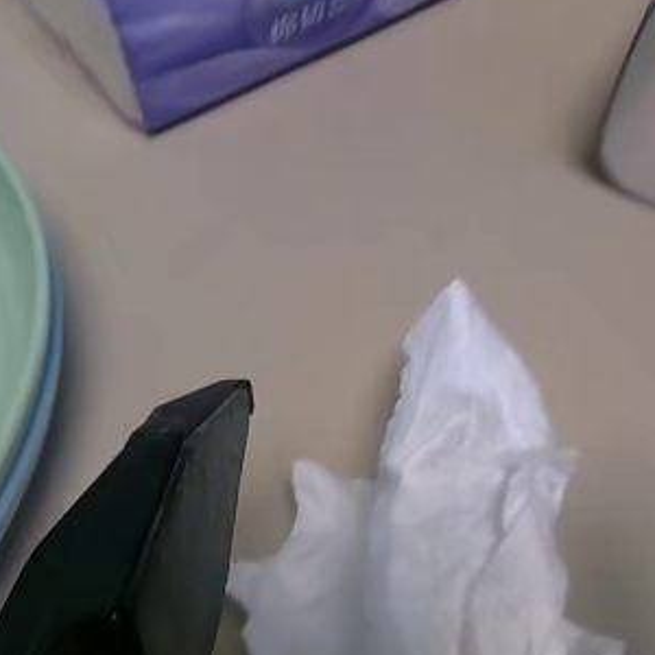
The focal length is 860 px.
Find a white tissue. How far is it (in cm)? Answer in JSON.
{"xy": [409, 601], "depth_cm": 13.4}
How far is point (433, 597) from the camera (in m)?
0.134
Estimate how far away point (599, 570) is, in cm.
16.7
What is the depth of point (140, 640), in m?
0.076
